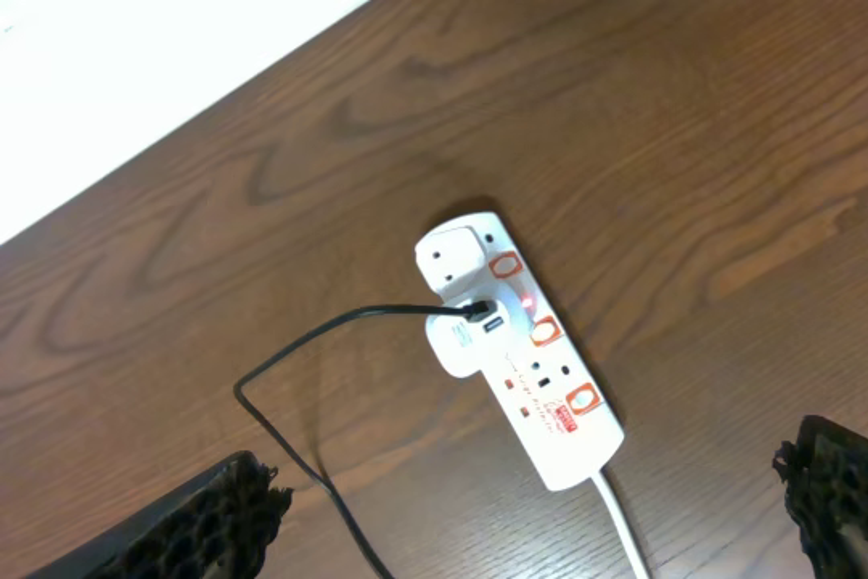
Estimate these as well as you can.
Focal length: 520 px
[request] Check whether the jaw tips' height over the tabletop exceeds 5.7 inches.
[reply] Yes
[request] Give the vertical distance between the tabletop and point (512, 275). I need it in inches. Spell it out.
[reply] One inch
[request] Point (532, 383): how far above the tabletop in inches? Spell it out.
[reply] One inch
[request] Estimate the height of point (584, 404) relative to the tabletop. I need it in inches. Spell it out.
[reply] One inch
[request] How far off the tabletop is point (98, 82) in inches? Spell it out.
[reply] Three inches
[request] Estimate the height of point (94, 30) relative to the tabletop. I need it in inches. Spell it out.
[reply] Four inches
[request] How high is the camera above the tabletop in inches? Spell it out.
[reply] Sixteen inches
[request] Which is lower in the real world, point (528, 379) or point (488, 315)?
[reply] Point (528, 379)
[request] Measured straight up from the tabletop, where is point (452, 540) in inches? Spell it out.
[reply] Zero inches
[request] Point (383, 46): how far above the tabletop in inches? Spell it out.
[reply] Zero inches
